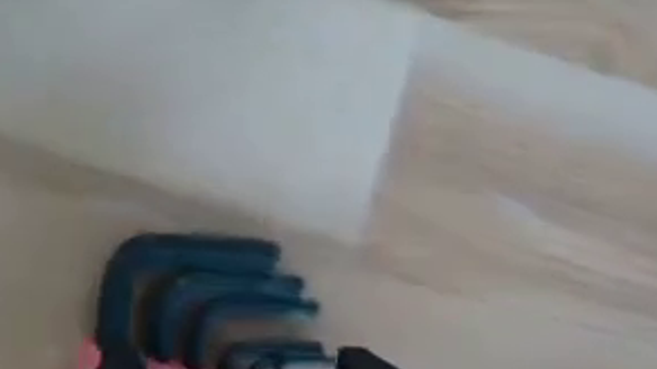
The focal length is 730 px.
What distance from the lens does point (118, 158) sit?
0.370ft

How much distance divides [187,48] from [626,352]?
99 mm

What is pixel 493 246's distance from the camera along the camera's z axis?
0.136m

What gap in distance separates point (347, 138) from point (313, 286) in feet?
0.083

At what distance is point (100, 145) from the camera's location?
0.367 feet

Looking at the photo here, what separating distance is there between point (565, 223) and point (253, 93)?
0.062 meters

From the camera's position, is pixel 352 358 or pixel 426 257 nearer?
pixel 352 358

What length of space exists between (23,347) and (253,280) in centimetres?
3.9

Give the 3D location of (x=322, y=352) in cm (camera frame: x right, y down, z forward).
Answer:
(-0.1, 2.9, 12.4)

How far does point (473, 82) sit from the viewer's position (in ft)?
0.438

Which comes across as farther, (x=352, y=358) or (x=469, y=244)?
(x=469, y=244)

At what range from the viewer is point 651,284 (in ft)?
0.485

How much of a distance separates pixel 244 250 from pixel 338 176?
2.1 cm

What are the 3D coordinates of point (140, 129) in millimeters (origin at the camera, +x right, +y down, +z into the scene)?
(-30, -9, 114)

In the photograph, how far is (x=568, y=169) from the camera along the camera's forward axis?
0.140m

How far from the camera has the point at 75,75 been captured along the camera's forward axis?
0.361ft

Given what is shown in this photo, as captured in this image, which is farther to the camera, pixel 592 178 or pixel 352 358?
pixel 592 178

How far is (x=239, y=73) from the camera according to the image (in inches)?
4.69

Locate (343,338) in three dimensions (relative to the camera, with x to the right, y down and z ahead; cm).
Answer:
(0.2, 2.7, 12.7)

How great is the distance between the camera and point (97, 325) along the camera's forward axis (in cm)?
11.1
